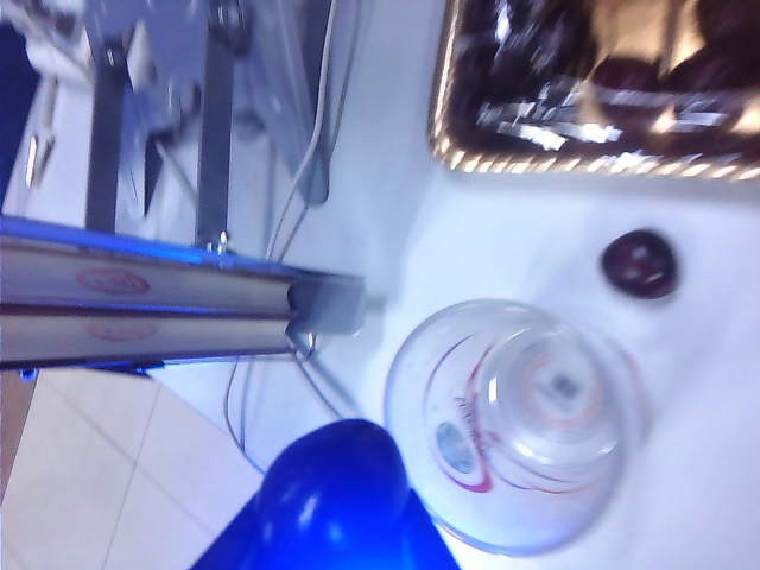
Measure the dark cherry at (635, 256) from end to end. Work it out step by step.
Actual size ≈ 2.9 cm
Edges: (624, 234), (656, 297)
Size in pixels = √((656 - 624)² + (297 - 234)²) = 71 px
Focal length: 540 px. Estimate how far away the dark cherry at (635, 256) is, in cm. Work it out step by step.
Depth = focal length × actual size / size in pixels = 540 × 2.9 / 71 = 22.1 cm
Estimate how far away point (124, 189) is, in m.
0.435
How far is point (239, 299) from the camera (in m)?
0.269
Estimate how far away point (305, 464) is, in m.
0.090
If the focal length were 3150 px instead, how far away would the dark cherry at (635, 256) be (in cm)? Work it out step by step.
Depth = focal length × actual size / size in pixels = 3150 × 2.9 / 71 = 128.7 cm
